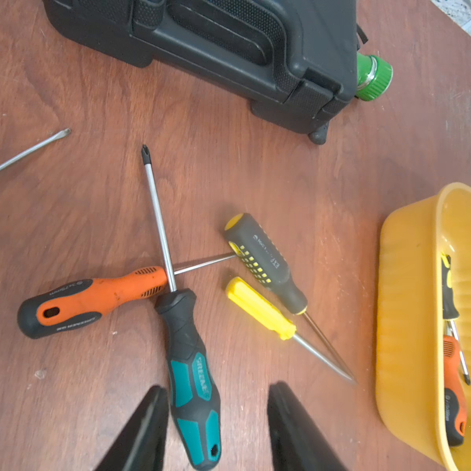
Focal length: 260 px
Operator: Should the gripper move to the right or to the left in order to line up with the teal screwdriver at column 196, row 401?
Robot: left
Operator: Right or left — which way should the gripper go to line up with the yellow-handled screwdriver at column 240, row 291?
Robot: right
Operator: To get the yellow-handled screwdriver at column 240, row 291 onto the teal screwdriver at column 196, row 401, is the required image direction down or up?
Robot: down
